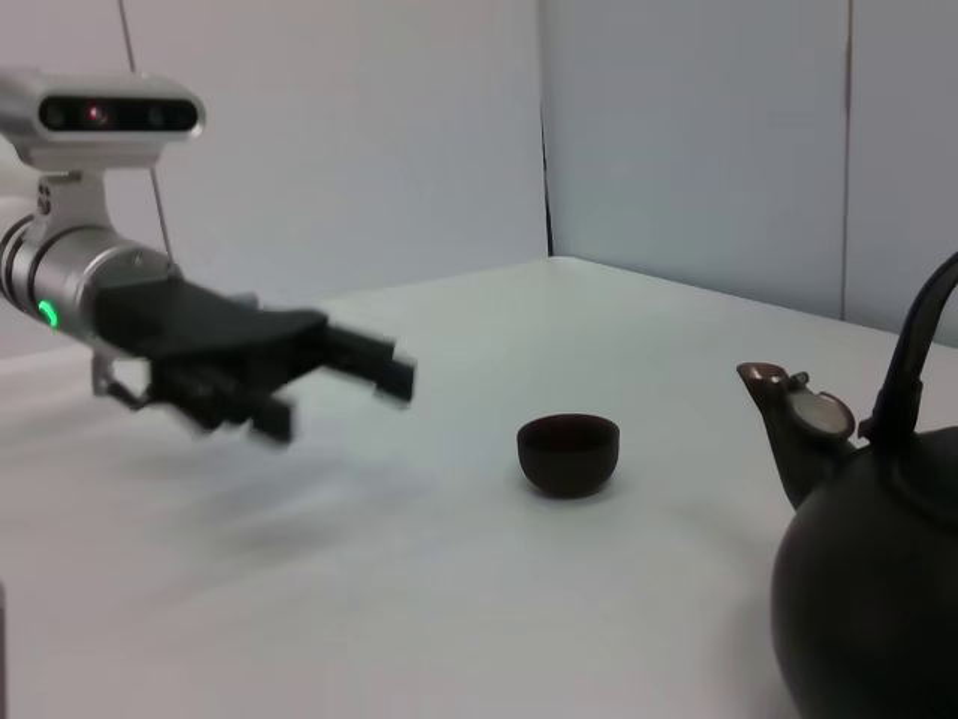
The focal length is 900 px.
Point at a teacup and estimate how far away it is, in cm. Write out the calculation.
Pixel: (569, 454)
Edge pixels: (518, 456), (617, 456)
Size in the image = 617 - 518 = 99 px
Actual size: about 4.7 cm
Distance from the camera = focal length * actual size / size in the image = 900 * 4.7 / 99 = 42.7 cm
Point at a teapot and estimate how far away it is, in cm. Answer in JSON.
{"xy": [868, 599], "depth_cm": 21.6}
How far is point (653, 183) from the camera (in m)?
0.853
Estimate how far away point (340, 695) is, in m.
0.311
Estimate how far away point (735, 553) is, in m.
0.381
